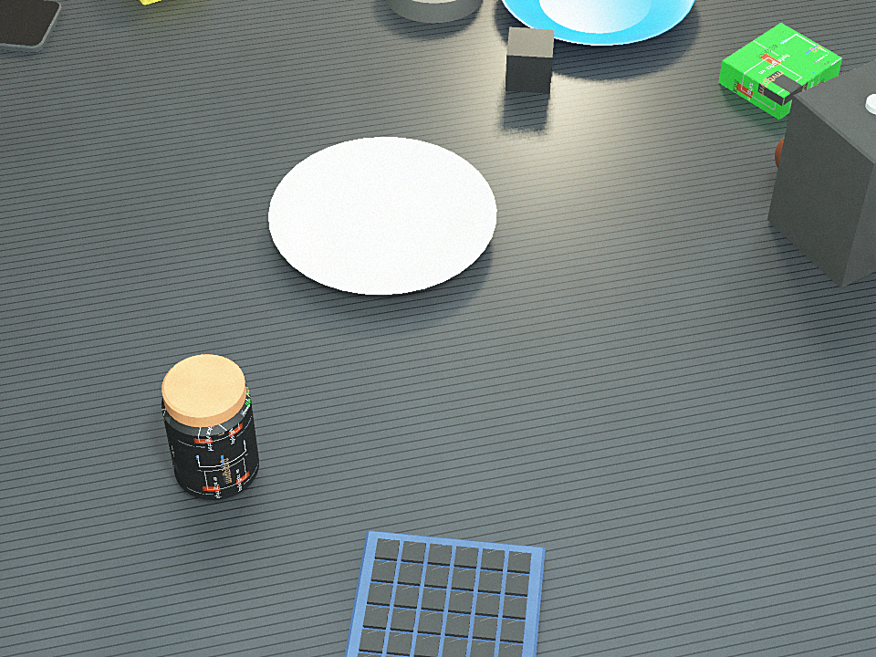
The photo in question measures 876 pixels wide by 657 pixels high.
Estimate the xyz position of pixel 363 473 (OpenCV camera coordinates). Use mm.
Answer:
(-56, 110, 1221)

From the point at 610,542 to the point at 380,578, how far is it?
0.17 meters

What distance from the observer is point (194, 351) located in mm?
1304

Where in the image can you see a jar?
[210, 427]

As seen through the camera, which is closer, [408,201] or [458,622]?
[458,622]

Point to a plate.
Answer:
[382, 215]

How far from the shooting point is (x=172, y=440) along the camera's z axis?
3.811 feet

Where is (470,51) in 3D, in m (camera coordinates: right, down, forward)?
(0.032, -0.269, 1.567)

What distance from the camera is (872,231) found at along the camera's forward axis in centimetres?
131.5

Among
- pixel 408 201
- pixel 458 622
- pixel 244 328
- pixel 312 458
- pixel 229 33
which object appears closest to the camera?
pixel 458 622

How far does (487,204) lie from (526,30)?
0.711ft

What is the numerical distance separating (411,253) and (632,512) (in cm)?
31.6

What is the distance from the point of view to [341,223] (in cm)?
139.9

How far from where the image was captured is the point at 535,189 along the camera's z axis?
1.43m

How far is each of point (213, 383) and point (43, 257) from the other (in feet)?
1.01

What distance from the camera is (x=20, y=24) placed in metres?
1.58

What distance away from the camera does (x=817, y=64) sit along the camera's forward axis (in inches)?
59.41

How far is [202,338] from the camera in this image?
131.4 cm
